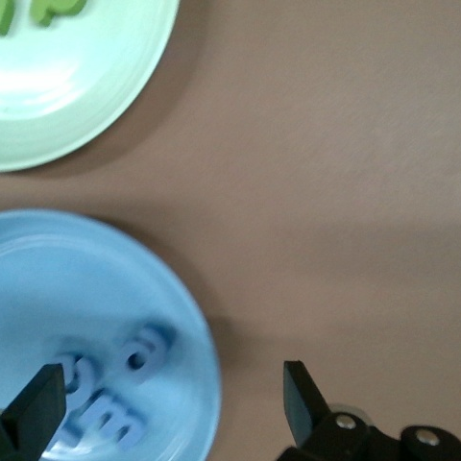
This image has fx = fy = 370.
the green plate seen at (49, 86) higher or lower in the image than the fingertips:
Higher
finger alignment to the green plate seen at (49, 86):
Left 2.9 inches / up 5.3 inches
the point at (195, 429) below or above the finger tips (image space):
Below
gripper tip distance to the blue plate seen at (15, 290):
4.6 inches
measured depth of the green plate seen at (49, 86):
8.1 inches
